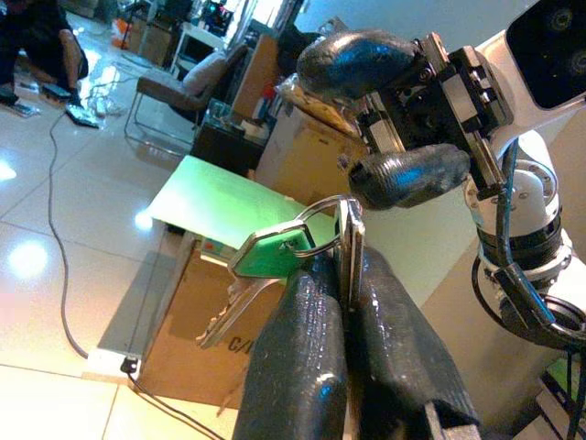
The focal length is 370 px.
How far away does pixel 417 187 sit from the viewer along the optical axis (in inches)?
4.72

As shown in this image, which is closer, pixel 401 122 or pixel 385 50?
pixel 385 50

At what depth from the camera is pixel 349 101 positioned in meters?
0.138

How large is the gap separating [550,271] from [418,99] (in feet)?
0.665

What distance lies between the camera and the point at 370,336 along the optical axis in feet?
0.211

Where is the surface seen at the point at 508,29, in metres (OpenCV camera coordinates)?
(0.089, -0.080, 0.156)

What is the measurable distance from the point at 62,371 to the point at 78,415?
12.2 cm

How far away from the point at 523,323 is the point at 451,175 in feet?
0.366

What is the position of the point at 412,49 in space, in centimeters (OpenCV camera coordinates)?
(4.5, -6.7, 14.6)

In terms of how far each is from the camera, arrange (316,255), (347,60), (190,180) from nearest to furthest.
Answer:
1. (316,255)
2. (347,60)
3. (190,180)

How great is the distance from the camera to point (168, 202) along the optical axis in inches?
31.56

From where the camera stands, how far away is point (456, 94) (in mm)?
157

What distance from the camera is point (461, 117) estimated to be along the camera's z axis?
0.519 ft

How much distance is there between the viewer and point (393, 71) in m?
0.140

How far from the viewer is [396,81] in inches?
6.12

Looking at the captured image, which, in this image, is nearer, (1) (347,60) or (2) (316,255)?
(2) (316,255)

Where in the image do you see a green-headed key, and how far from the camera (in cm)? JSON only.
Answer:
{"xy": [275, 252], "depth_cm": 9.9}

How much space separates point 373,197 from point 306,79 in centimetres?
4.4
